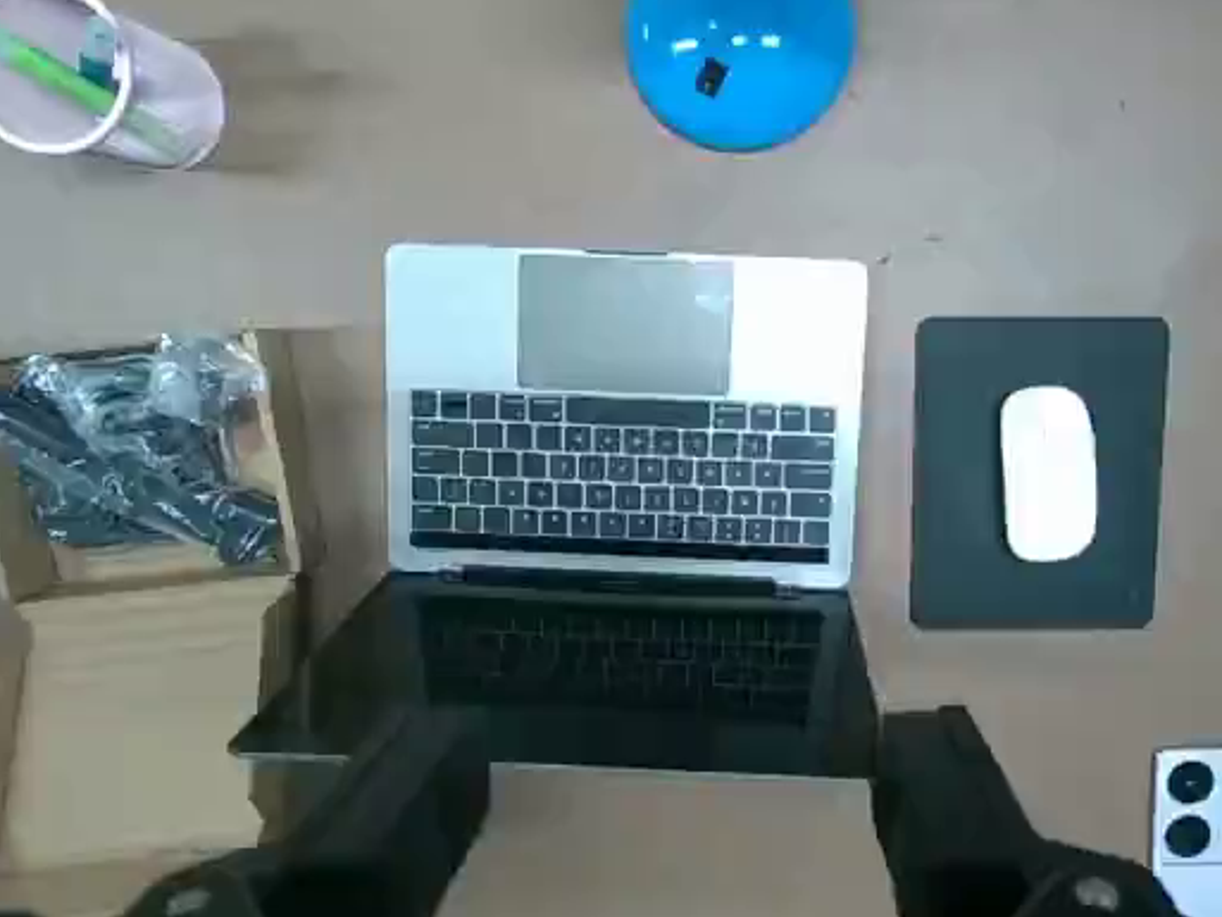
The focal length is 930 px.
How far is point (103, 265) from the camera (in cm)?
58.7
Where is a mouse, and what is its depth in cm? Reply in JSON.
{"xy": [1044, 418], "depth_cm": 57.8}
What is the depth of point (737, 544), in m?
0.605
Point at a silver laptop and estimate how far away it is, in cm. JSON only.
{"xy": [634, 415], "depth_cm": 59.3}
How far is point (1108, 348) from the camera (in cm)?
59.2
